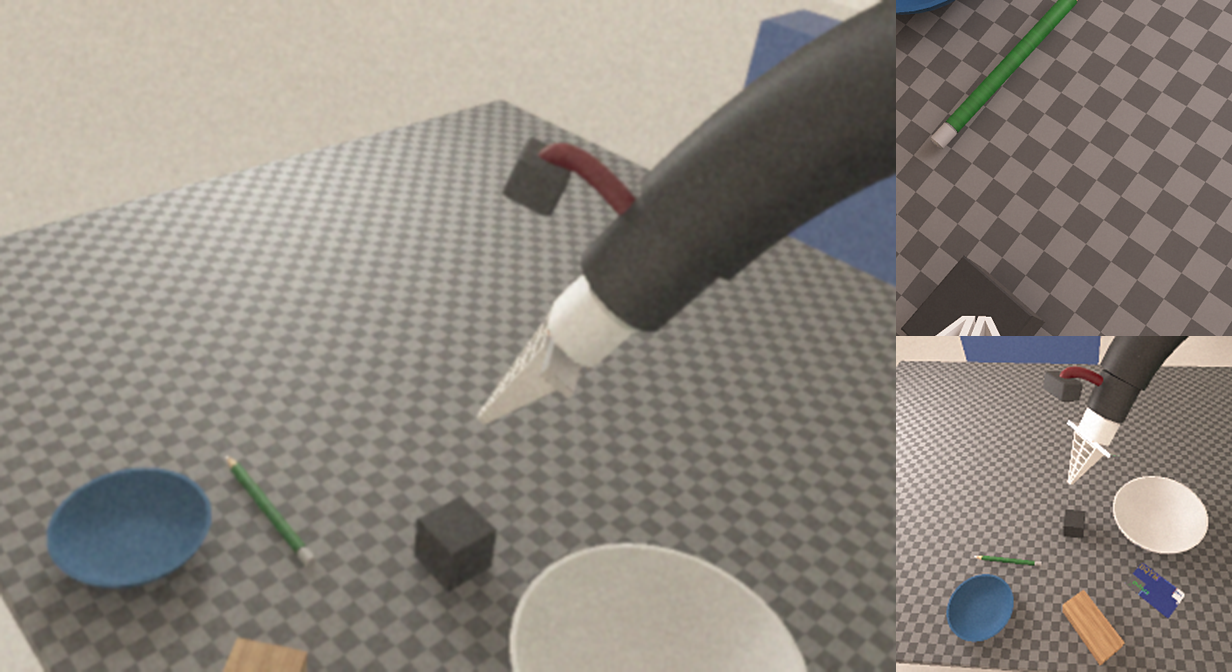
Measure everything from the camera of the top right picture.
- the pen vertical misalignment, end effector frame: 2 inches up
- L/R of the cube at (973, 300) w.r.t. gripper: left
